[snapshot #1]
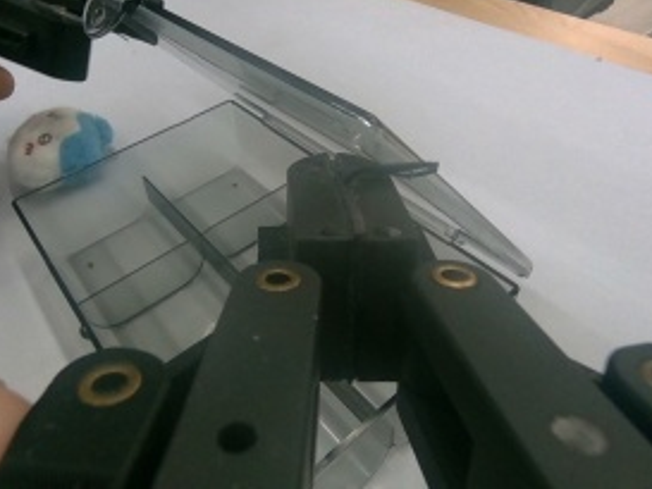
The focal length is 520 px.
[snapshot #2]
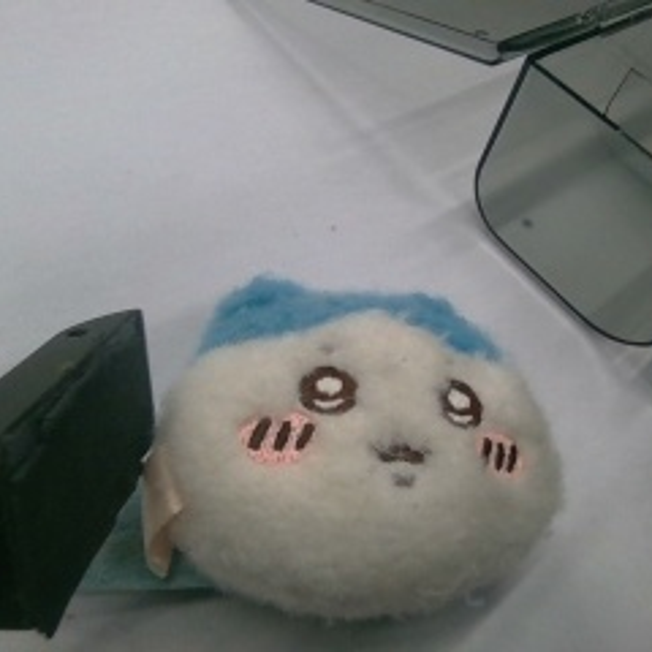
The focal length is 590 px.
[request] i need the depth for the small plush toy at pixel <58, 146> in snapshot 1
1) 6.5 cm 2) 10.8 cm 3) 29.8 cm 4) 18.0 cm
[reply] 3
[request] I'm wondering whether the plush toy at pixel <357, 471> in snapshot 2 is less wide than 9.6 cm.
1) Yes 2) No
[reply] 1
